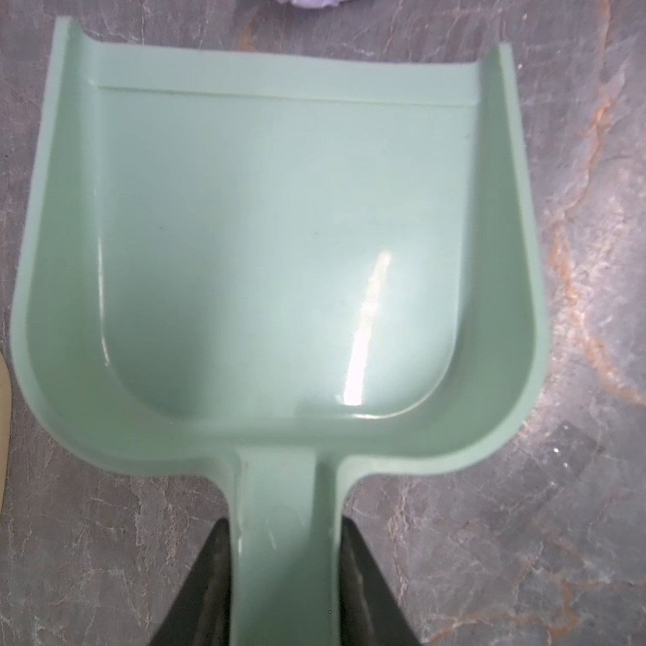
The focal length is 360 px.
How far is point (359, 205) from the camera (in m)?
0.124
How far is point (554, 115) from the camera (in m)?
0.141
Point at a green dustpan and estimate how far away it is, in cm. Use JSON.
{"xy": [280, 321], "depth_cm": 12.1}
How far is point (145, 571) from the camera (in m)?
0.221
